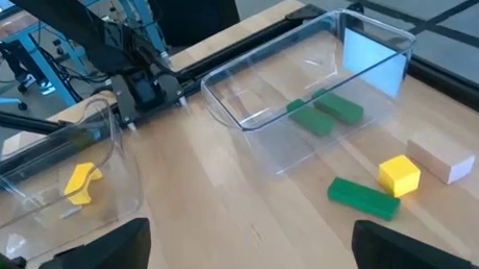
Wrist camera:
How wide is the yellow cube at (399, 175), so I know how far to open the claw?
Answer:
For the yellow cube at (399, 175), the width is 0.042 m.
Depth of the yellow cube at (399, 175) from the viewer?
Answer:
The camera depth at the yellow cube at (399, 175) is 0.357 m.
